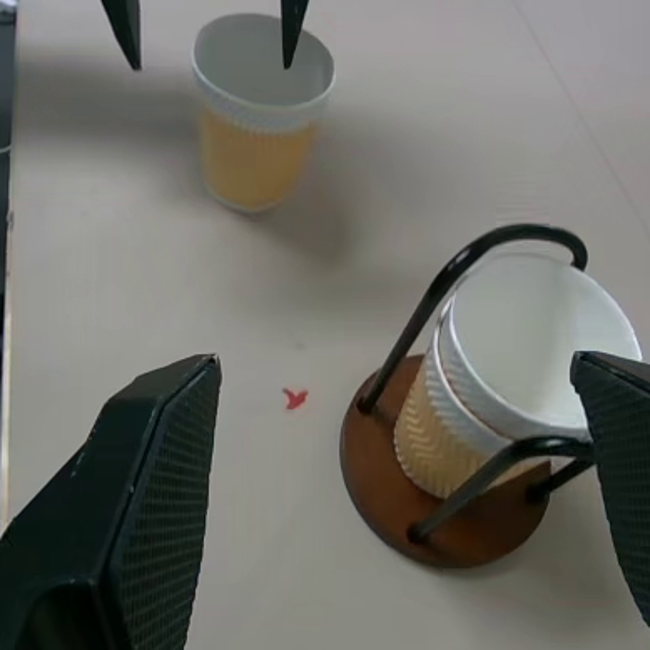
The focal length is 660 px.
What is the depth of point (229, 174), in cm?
35.1
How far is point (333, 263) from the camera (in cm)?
37.3
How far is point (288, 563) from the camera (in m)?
0.281
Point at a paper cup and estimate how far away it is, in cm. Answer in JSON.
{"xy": [244, 162], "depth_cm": 33.9}
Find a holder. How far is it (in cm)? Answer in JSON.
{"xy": [472, 527], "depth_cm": 29.4}
